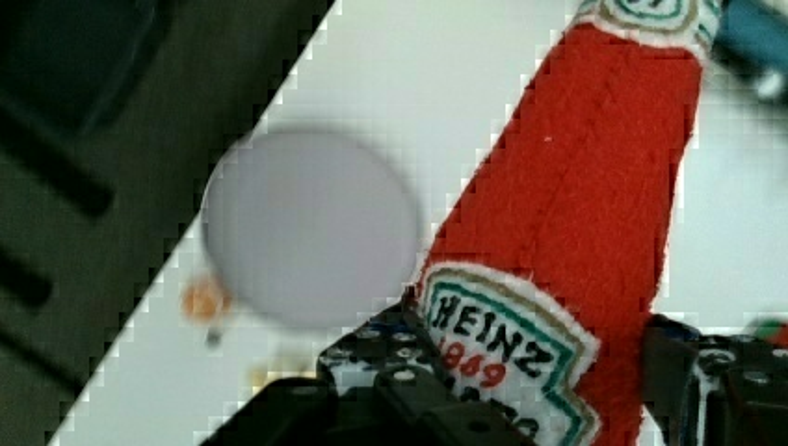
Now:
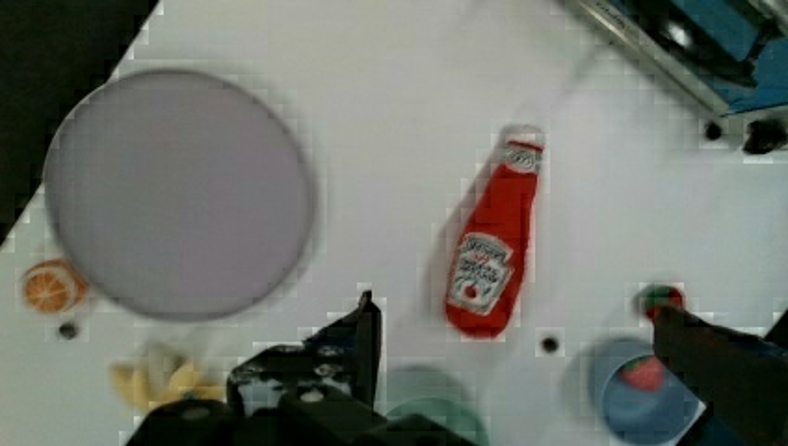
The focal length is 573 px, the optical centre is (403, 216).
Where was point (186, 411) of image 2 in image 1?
on the gripper
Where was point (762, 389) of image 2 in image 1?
on the gripper
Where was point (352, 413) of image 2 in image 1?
on the gripper
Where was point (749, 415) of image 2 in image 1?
on the gripper
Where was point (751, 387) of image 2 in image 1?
on the gripper
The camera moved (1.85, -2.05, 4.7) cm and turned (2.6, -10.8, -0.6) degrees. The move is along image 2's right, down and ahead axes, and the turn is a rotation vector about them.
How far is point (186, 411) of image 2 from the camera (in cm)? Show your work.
In image 1: it moves with the camera, so can't triangulate
Depth by eye ≈ 9.6 cm
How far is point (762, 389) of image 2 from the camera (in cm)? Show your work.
In image 1: it moves with the camera, so can't triangulate
Depth by eye ≈ 12.2 cm
